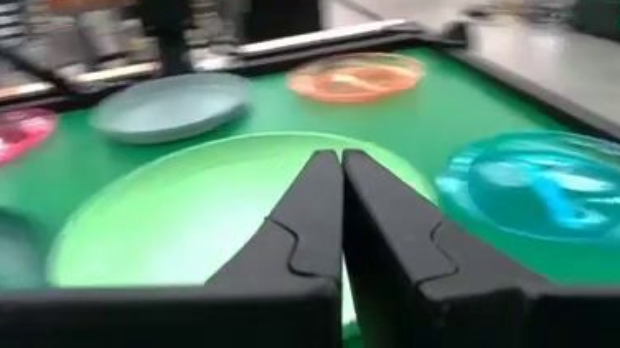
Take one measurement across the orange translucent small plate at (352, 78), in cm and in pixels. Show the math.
Real span: about 17.7 cm
Edge pixels: (289, 83), (422, 73)
Span in the image = sqrt((422 - 289)^2 + (83 - 73)^2) = 133 px
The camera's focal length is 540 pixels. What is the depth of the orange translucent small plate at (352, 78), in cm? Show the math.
Depth = focal length * real span / span in the image = 540 * 17.7 / 133 = 71.9 cm
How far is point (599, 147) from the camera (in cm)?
45.2
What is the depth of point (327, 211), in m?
0.077
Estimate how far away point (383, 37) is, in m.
0.848
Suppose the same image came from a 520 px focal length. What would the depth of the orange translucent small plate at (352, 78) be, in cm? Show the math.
Depth = focal length * real span / span in the image = 520 * 17.7 / 133 = 69.2 cm
